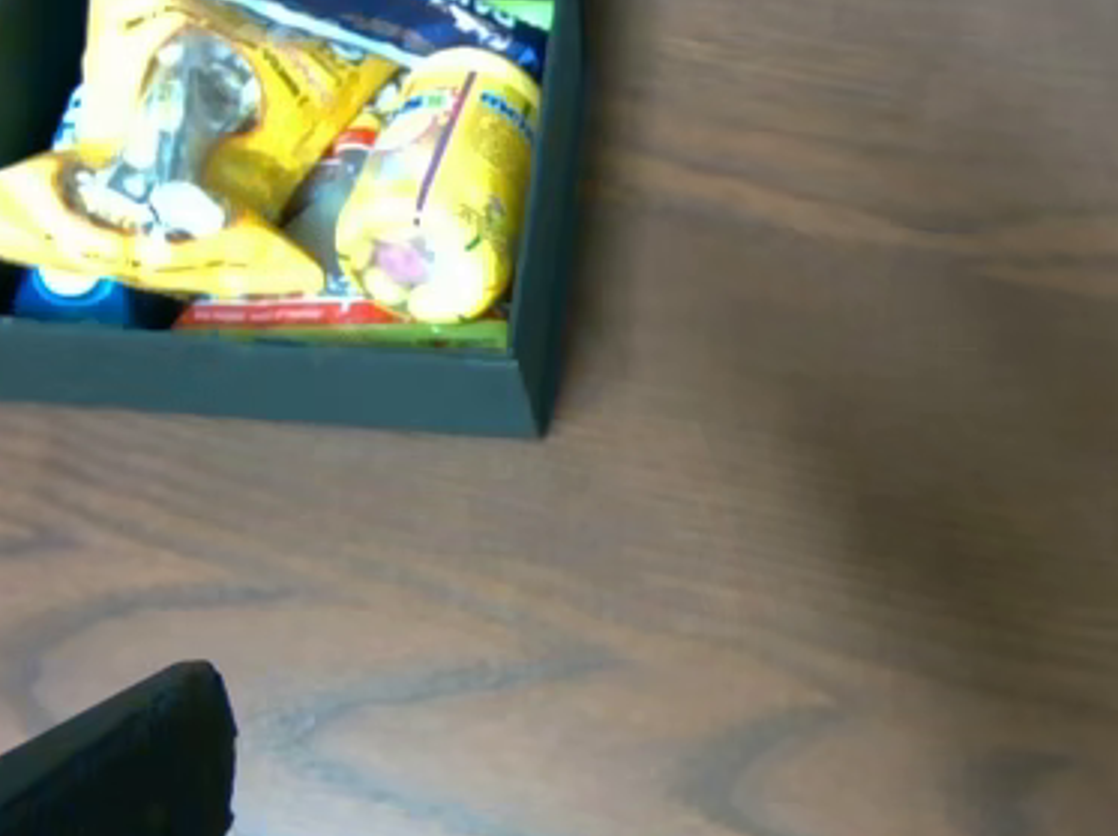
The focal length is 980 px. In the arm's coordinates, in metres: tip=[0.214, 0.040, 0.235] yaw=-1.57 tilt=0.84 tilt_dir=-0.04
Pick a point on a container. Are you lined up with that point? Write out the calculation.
Container: pixel (190, 361)
Going straight down, the gripper lands at: (656, 779)
Gap right in the picture ≈ -0.155 m
Gap up in the picture ≈ 0.123 m
Picture right, in the arm's axes = (cos(yaw), sin(yaw)) = (cos(-1.57), sin(-1.57)) = (0.001, -1.000)
Picture up, in the arm's axes = (-sin(yaw), cos(yaw)) = (1.000, 0.001)
Move = gap right * picture right + gap up * picture up = -0.155 * (0.001, -1.000) + 0.123 * (1.000, 0.001) = (0.123, 0.155) m
Target = tip + move = (0.214, 0.040) + (0.123, 0.155) = (0.337, 0.195) m
Distance to move = sqrt(0.123^2 + 0.155^2) = 0.198 m
Lined up (within 0.02 m)? 0.198 >= 0.02, so no
